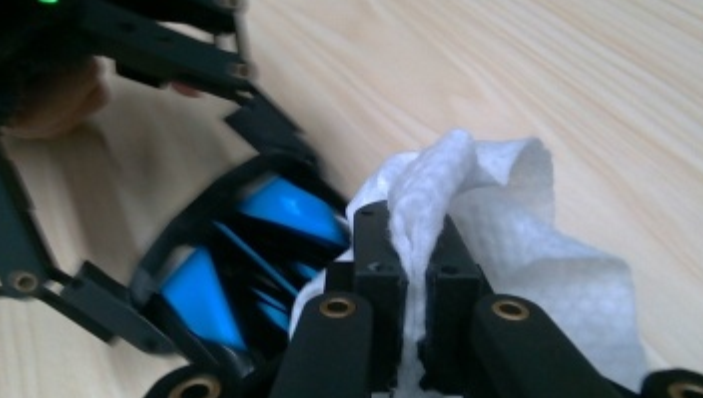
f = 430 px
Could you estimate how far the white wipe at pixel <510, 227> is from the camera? roughly 4 in
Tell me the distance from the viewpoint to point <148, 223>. roughly 7 in
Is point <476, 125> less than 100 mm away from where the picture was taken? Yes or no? no
